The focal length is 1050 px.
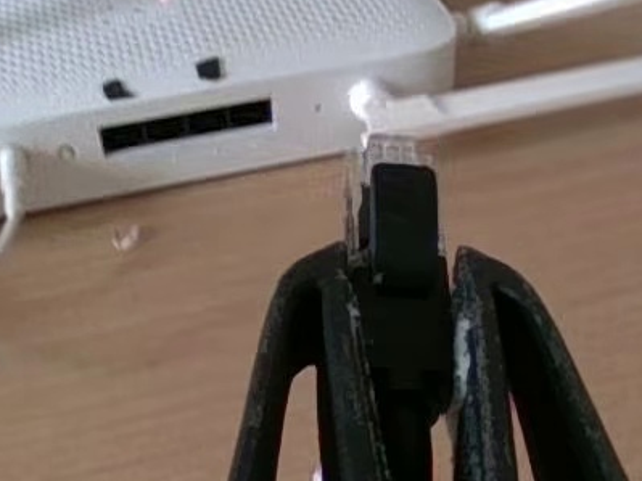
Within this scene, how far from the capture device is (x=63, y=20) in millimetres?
359

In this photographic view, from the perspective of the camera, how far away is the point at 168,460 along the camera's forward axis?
24.5 cm

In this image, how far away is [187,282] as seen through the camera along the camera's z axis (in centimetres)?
30.0

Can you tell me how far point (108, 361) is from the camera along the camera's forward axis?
0.28 m

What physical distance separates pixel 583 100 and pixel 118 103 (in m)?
0.14

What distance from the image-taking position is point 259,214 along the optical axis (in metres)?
0.32

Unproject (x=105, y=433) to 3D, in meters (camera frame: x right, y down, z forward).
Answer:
(-0.053, 0.048, 0.255)

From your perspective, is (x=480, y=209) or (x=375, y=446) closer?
(x=375, y=446)

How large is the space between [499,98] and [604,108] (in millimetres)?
51

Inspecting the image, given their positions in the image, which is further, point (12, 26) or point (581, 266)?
point (12, 26)

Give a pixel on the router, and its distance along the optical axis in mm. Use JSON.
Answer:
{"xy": [147, 39], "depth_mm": 345}

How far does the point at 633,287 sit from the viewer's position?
0.29 metres

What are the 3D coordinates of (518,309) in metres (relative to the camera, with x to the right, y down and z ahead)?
(0.021, 0.007, 0.110)

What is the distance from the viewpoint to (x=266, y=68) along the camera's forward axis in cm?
32.9

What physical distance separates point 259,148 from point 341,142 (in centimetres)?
2.7

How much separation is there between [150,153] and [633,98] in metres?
0.17

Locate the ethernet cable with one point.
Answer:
(395, 216)

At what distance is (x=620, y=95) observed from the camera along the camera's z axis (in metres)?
0.37

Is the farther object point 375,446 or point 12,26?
point 12,26
